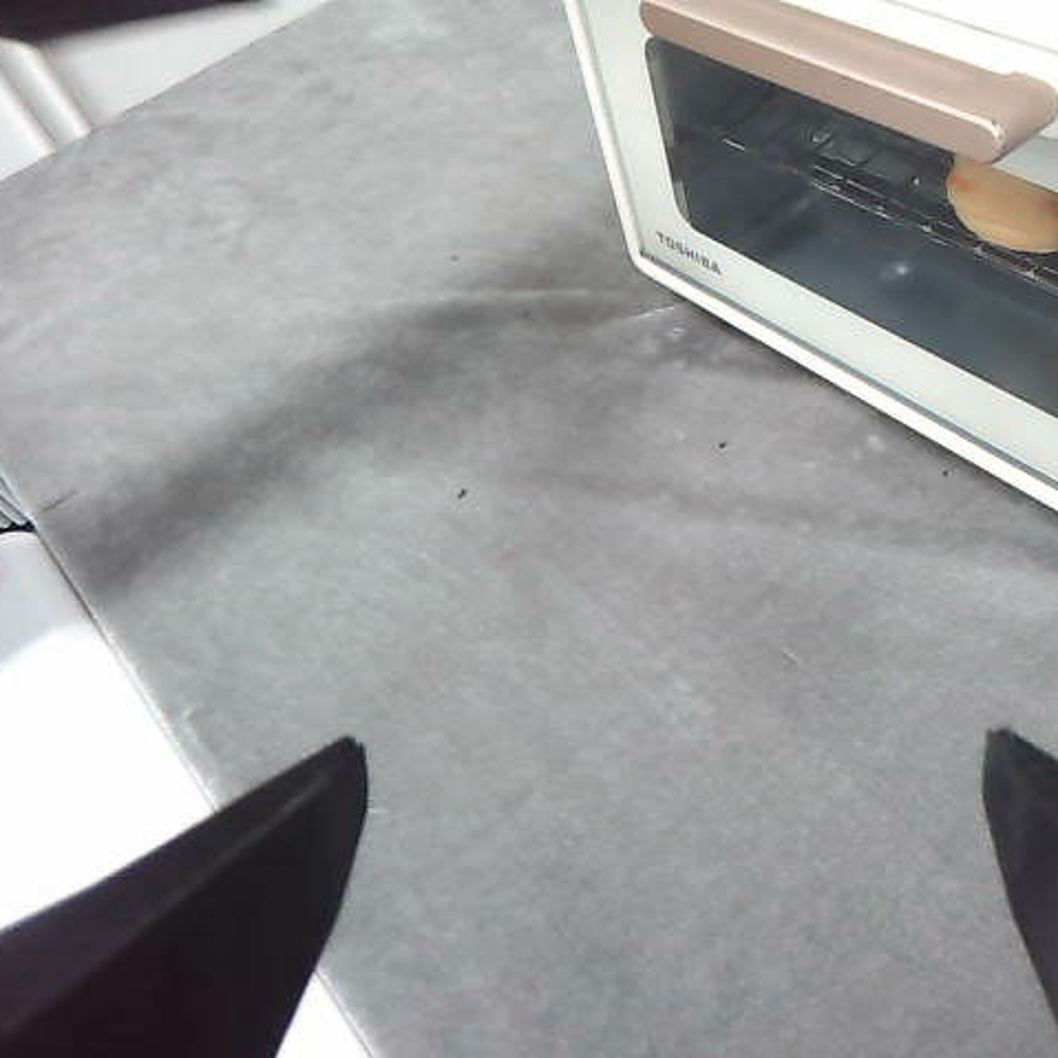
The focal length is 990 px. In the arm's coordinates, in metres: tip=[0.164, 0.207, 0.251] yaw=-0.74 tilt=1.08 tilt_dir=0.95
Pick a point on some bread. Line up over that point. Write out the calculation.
Bread: pixel (1010, 208)
Spot straight below the gripper: below the picture
Gap right in the picture: about 0.095 m
Gap up in the picture: about 0.252 m
Picture right, in the arm's axes = (cos(yaw), sin(yaw)) = (cos(-0.74), sin(-0.74)) = (0.738, -0.674)
Picture up, in the arm's axes = (-sin(yaw), cos(yaw)) = (0.674, 0.738)
Move = gap right * picture right + gap up * picture up = 0.095 * (0.738, -0.674) + 0.252 * (0.674, 0.738) = (0.240, 0.122) m
New position = tip + move = (0.164, 0.207) + (0.240, 0.122) = (0.404, 0.329) m
Length of the move = sqrt(0.240^2 + 0.122^2) = 0.269 m
Lined up already (within 0.02 m)? 0.269 >= 0.02, so no
